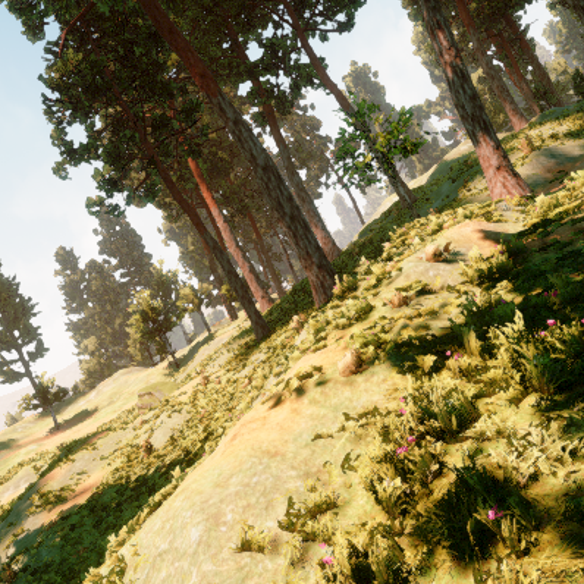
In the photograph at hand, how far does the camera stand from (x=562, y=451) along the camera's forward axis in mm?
3047

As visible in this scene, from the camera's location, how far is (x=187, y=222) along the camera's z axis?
77.1 metres

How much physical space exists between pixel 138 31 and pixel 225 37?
11282mm

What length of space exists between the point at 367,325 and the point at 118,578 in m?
4.20

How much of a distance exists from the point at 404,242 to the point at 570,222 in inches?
247

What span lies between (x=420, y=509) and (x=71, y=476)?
65.6ft

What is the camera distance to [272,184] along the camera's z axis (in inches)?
806

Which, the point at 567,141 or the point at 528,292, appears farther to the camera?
the point at 567,141

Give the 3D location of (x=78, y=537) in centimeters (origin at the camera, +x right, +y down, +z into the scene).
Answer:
(-654, 745, 1451)

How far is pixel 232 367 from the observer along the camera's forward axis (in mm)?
21235

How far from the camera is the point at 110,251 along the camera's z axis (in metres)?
73.2

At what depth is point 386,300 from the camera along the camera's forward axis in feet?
22.8

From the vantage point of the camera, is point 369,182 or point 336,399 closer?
point 336,399

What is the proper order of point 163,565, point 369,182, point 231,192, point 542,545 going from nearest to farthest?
point 542,545 < point 163,565 < point 369,182 < point 231,192

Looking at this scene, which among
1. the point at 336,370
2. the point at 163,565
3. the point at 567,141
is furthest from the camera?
the point at 567,141

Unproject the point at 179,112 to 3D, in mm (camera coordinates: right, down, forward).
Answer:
(-6443, -10295, 26061)

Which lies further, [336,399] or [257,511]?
[336,399]

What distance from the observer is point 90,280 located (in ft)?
246

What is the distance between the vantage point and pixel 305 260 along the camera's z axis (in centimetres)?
2045

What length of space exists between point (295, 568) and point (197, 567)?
2.59 feet

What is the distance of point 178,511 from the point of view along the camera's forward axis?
13.6ft

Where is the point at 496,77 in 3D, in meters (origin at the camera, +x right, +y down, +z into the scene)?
(16.31, -17.30, 37.30)

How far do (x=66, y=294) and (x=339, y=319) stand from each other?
81.5m
